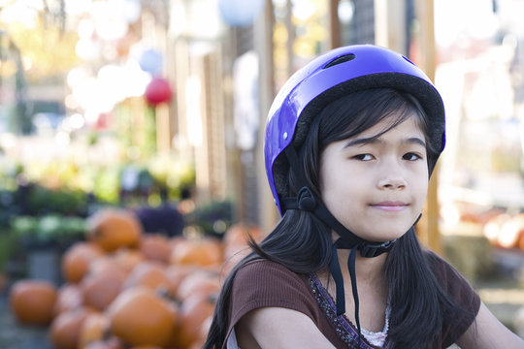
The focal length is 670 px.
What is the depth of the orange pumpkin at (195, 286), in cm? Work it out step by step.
Opposite edges: (176, 291), (221, 282)
Real span: about 27.1 cm
Span in pixels = sqrt((221 - 176)^2 + (291 - 282)^2) = 46 px
Depth = focal length * real span / span in pixels = 670 * 27.1 / 46 = 394.7 cm
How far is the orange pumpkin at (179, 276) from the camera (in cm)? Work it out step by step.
Opposite edges: (166, 269), (198, 269)
Real span: about 21.4 cm
Span in pixels = 198 - 166 = 32 px
Depth = focal length * real span / span in pixels = 670 * 21.4 / 32 = 448.1 cm
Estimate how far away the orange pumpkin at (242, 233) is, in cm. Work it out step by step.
Opposite edges: (224, 236), (263, 234)
Real span: about 34.6 cm
Span in pixels = sqrt((263 - 224)^2 + (236 - 234)^2) = 39 px
Depth = focal length * real span / span in pixels = 670 * 34.6 / 39 = 594.4 cm
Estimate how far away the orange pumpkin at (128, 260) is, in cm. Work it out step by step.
Opposite edges: (120, 267), (138, 251)
Real span: about 19.3 cm
Span in pixels = sqrt((138 - 120)^2 + (267 - 251)^2) = 24 px
Depth = focal length * real span / span in pixels = 670 * 19.3 / 24 = 538.8 cm
